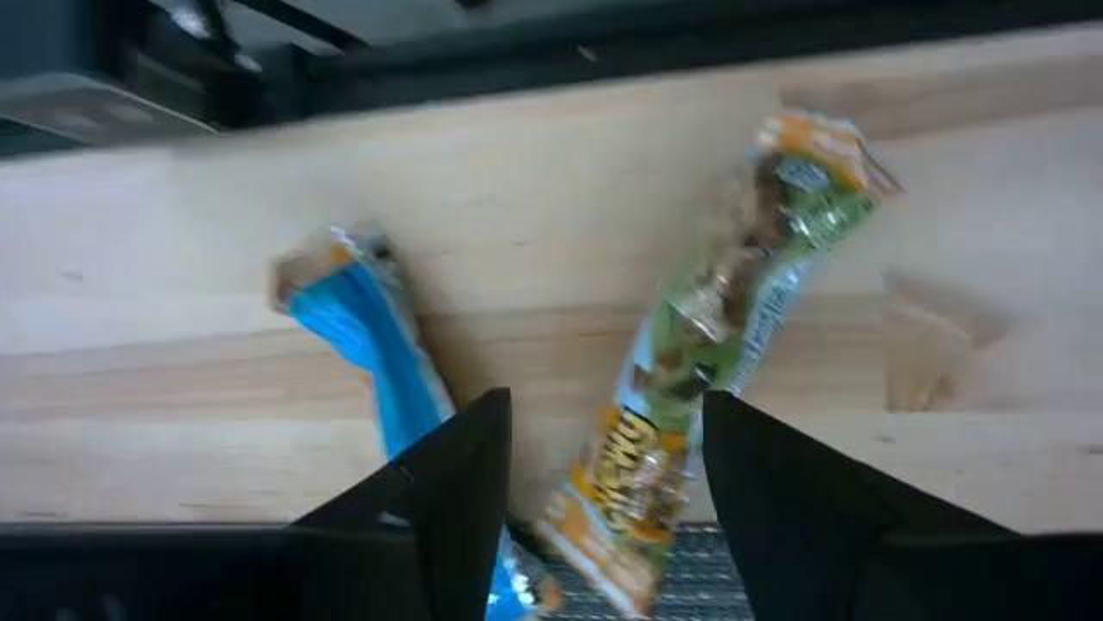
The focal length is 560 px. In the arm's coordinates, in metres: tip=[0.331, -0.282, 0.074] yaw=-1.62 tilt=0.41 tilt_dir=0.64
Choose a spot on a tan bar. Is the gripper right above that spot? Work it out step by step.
Tan bar: pixel (716, 373)
Going straight down, the gripper lands at: (631, 387)
Offset right in the picture ≈ 0.020 m
Offset up in the picture ≈ 0.004 m
Picture right, in the arm's axes = (cos(yaw), sin(yaw)) = (cos(-1.62), sin(-1.62)) = (-0.049, -0.999)
Picture up, in the arm's axes = (-sin(yaw), cos(yaw)) = (0.999, -0.049)
Move = offset right · picture right + offset up · picture up = 0.020 · (-0.049, -0.999) + 0.004 · (0.999, -0.049) = (0.003, -0.020) m
New position = tip + move = (0.331, -0.282) + (0.003, -0.020) = (0.334, -0.302) m
Length of the move = √(0.003² + (-0.020)²) = 0.02022 m
Lined up (within 0.02 m)? 0.02022 ≥ 0.02, so no
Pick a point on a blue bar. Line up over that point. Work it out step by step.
Blue bar: pixel (373, 345)
Going straight down, the gripper lands at: (631, 387)
Offset right in the picture ≈ -0.070 m
Offset up in the picture ≈ 0.010 m
Picture right, in the arm's axes = (cos(yaw), sin(yaw)) = (cos(-1.62), sin(-1.62)) = (-0.049, -0.999)
Picture up, in the arm's axes = (-sin(yaw), cos(yaw)) = (0.999, -0.049)
Move = offset right · picture right + offset up · picture up = -0.070 · (-0.049, -0.999) + 0.010 · (0.999, -0.049) = (0.013, 0.069) m
New position = tip + move = (0.331, -0.282) + (0.013, 0.069) = (0.344, -0.213) m
Length of the move = √(0.013² + 0.069²) = 0.070 m
Lined up to begin with (within 0.02 m)? 0.070 ≥ 0.02, so no
